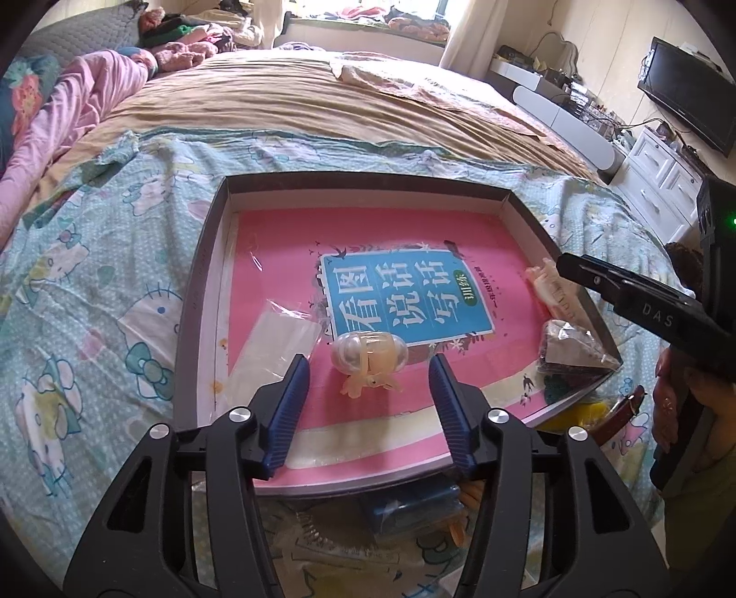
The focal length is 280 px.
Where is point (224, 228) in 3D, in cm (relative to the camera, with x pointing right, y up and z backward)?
(-11.4, 5.2, -20.1)

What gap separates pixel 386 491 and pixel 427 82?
1.118m

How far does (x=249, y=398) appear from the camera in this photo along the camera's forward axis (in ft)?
0.418

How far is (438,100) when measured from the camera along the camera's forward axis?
598 millimetres

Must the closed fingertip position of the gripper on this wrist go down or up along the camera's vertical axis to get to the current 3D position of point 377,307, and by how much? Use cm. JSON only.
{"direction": "up", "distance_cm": 2.5}

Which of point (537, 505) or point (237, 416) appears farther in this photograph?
point (537, 505)

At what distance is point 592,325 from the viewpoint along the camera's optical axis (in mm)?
195

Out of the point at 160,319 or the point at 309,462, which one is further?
the point at 160,319

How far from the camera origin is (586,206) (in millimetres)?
403

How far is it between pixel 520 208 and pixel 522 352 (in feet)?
0.558

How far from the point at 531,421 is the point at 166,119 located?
68.6 centimetres

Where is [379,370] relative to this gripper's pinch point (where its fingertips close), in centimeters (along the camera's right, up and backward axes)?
(0.6, -0.2, -0.2)

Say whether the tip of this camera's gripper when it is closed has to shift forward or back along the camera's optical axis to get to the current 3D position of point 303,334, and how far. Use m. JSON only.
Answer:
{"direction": "forward", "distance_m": 0.024}

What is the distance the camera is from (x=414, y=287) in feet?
0.690

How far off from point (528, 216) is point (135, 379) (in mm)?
377

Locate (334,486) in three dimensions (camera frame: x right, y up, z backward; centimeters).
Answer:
(-1.3, -7.8, -9.5)

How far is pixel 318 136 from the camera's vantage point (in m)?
0.357

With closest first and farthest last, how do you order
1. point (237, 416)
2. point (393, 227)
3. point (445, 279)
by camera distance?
point (237, 416) < point (445, 279) < point (393, 227)

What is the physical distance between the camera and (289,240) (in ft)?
0.722

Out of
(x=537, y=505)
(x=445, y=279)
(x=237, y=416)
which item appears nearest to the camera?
(x=237, y=416)

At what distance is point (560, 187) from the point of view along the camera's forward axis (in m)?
0.390

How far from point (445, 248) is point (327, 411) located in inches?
6.81

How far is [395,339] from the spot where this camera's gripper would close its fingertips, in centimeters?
2.0

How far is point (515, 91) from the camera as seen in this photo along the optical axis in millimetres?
1620

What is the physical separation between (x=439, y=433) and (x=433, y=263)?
13.4cm

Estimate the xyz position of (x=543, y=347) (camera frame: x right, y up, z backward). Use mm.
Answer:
(137, -42, -187)
